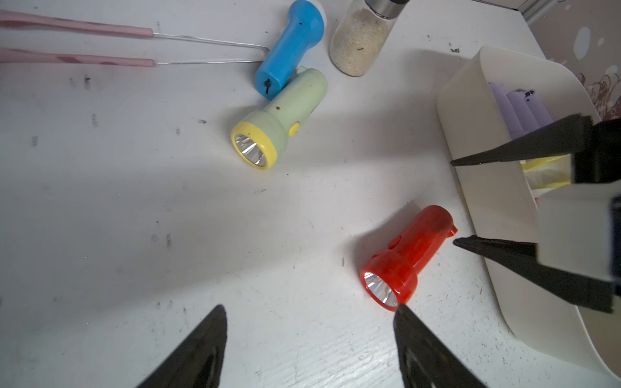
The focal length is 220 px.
Suppose this picture is shown in a mirrored, selfie-style preview. Does the red flashlight located at <389, 275> appear on the left or right side of the pale green flashlight located at <259, 136>? -> Left
On a slide of this picture viewed from its printed side, which way from the red flashlight located at <389, 275> is the pale green flashlight located at <259, 136>, right or left? -> Left
If a horizontal line sweeps up the photo from its bottom edge, which would it touch first, the pale green flashlight located at <259, 136> or the red flashlight located at <389, 275>? -> The red flashlight
